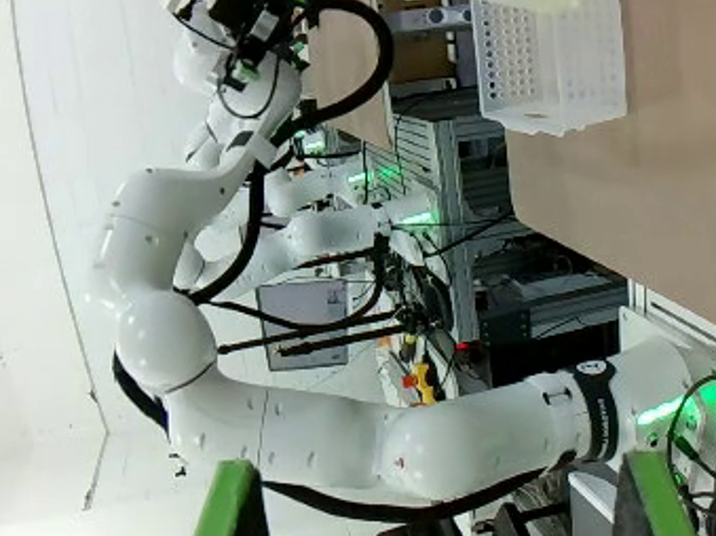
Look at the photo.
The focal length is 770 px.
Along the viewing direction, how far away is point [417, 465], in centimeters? Close to 79.5 centimeters.
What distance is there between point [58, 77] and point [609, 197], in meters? Just about 3.505 meters.
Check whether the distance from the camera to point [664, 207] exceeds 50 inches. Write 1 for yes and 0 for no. 0
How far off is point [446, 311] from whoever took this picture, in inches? That's 81.2 inches.
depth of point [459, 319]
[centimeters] Approximately 199.9 centimeters.
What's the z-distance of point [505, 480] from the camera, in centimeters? 83.0 centimeters, roughly.
